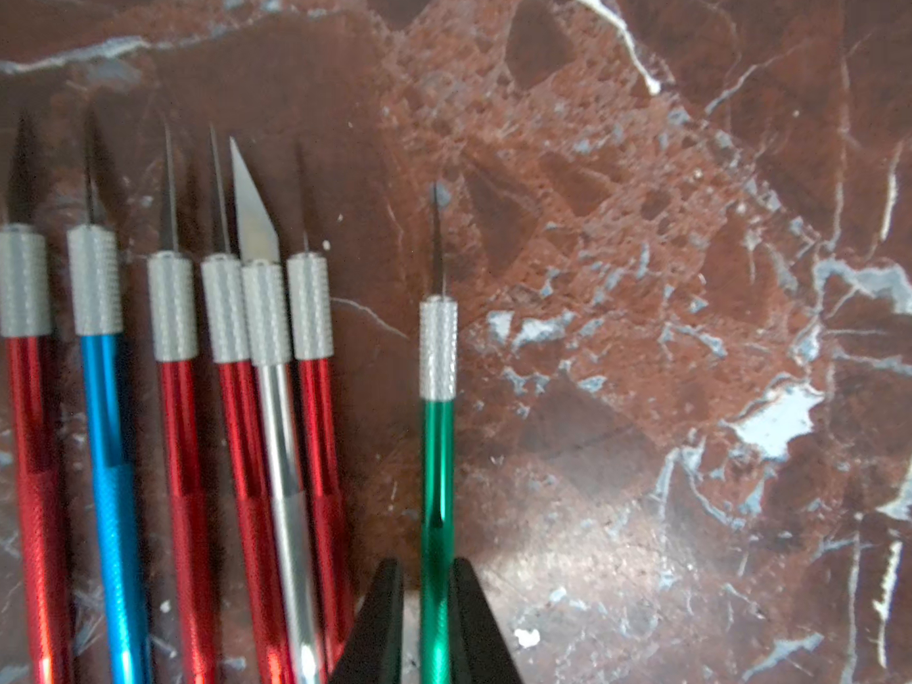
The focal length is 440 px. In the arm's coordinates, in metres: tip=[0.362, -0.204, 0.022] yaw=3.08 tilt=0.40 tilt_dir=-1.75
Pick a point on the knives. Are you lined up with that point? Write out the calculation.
Knives: at (182, 449)
Spot straight below the gripper: (423, 565)
Error right in the image ≈ -0.052 m
Error up in the image ≈ 0.027 m
Image right, in the arm's axes = (cos(yaw), sin(yaw)) = (cos(3.08), sin(3.08)) = (-0.998, 0.062)
Image up, in the arm's axes = (-sin(yaw), cos(yaw)) = (-0.062, -0.998)
Move = error right * image right + error up * image up = -0.052 * (-0.998, 0.062) + 0.027 * (-0.062, -0.998) = (0.050, -0.030) m
New position = tip + move = (0.362, -0.204) + (0.050, -0.030) = (0.412, -0.234) m
Length of the move = sqrt(0.050^2 + (-0.030)^2) = 0.058 m
Lined up (within 0.02 m)? 0.058 >= 0.02, so no
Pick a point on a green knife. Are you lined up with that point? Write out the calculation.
Green knife: at (439, 459)
Spot straight below the gripper: (423, 565)
Error right in the image ≈ 0.004 m
Error up in the image ≈ 0.024 m
Image right, in the arm's axes = (cos(yaw), sin(yaw)) = (cos(3.08), sin(3.08)) = (-0.998, 0.062)
Image up, in the arm's axes = (-sin(yaw), cos(yaw)) = (-0.062, -0.998)
Move = error right * image right + error up * image up = 0.004 * (-0.998, 0.062) + 0.024 * (-0.062, -0.998) = (-0.005, -0.024) m
New position = tip + move = (0.362, -0.204) + (-0.005, -0.024) = (0.357, -0.228) m
Length of the move = sqrt((-0.005)^2 + (-0.024)^2) = 0.025 m
Lined up (within 0.02 m)? 0.025 >= 0.02, so no
